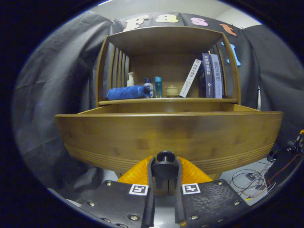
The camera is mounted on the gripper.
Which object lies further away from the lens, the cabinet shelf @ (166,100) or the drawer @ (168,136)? The cabinet shelf.
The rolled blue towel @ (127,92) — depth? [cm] 39.8 cm.
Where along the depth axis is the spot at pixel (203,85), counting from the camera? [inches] 18.1 in.
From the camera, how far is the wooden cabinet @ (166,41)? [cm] 43.3 cm.
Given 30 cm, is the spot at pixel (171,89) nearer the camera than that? Nope.
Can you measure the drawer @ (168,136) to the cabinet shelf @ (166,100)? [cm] 21.1 cm.
